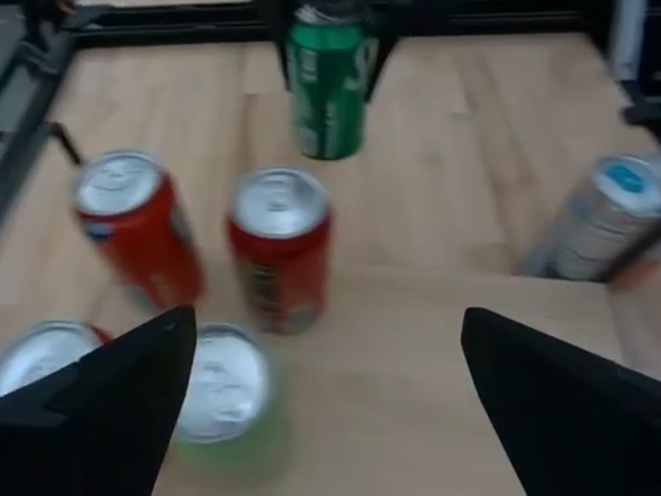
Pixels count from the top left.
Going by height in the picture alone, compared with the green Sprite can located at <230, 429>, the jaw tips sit higher.
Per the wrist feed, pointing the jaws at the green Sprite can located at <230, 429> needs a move down.
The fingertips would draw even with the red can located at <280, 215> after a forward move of 15 cm.
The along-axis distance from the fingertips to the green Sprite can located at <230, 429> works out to 6 cm.
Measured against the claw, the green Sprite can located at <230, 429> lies left.
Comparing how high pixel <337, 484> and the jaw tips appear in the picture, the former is lower.
